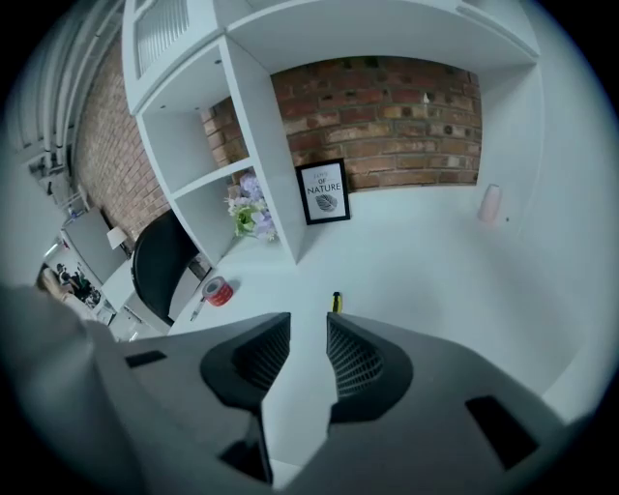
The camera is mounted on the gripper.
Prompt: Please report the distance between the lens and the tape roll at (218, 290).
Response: 28.7 cm or so.

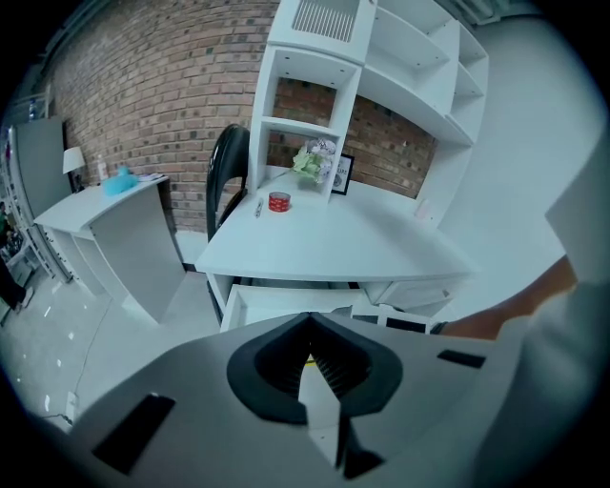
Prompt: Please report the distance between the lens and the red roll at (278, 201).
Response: 38.1 cm or so.

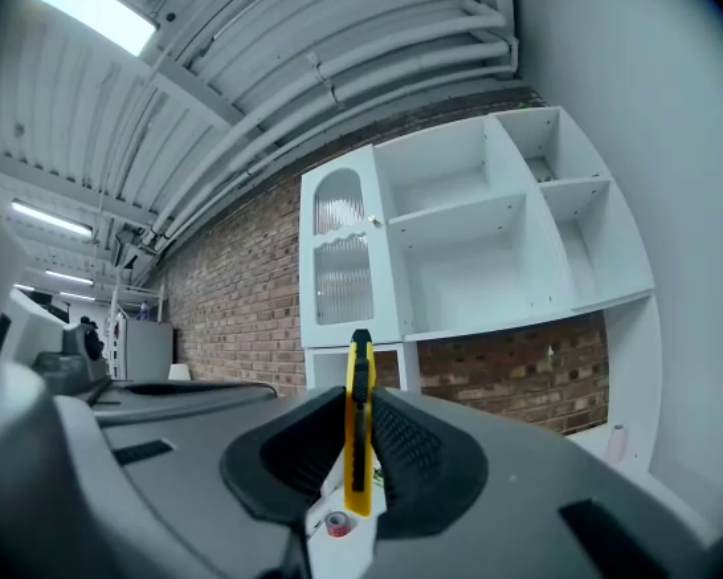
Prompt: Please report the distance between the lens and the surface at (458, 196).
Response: 70.4 cm or so.

